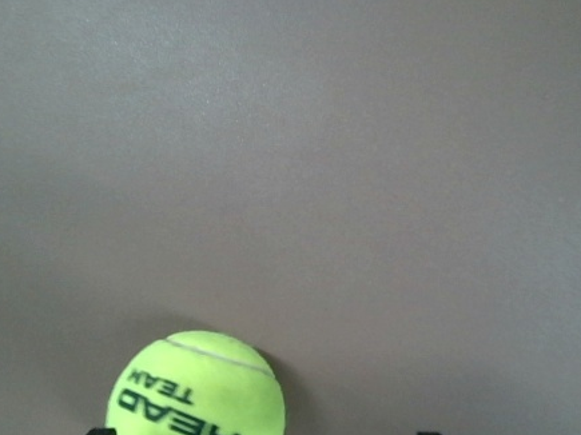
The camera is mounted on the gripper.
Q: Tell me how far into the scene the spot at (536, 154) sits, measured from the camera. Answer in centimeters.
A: 22.6
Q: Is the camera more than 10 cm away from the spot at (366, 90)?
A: yep
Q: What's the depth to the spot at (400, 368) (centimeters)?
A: 22.4
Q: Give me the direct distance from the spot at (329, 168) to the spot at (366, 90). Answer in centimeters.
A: 3.8
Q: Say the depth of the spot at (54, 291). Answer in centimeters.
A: 23.4
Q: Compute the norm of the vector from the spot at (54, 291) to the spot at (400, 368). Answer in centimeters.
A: 16.0
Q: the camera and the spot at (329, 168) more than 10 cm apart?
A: yep
